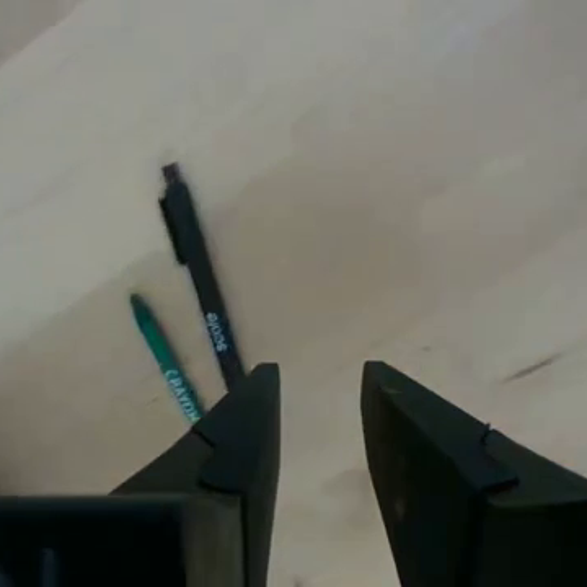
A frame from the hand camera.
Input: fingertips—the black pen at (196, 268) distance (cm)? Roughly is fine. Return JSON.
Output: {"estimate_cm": 13}
